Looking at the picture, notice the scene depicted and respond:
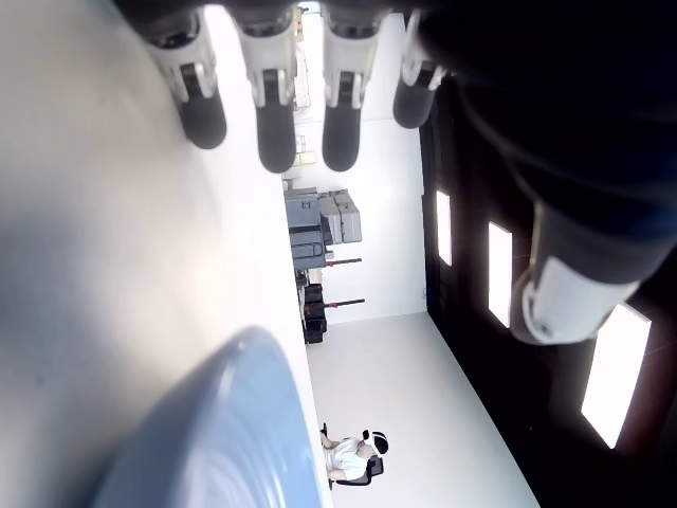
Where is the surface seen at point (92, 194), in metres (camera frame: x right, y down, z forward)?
(-0.041, -0.011, 0.065)

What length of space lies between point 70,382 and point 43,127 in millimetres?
37

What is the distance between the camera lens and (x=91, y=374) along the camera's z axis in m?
0.059

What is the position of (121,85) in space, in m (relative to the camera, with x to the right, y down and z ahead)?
(-0.043, -0.035, 0.073)

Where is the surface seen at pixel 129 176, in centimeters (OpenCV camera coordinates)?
(-4.1, -1.7, 7.9)

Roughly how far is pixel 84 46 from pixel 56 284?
4.0 centimetres

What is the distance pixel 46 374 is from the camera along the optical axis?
0.047 metres

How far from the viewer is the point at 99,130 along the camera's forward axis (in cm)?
6.6

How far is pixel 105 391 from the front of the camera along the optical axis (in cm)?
6.3

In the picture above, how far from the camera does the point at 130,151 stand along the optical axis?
8.0 cm

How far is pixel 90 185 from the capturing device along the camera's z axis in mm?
64

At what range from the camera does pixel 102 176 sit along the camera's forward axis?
68 millimetres

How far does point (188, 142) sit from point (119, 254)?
5.7 centimetres

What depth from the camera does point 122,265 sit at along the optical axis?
7.5 centimetres

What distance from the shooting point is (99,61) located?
0.063m

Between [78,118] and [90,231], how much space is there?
1.9 centimetres
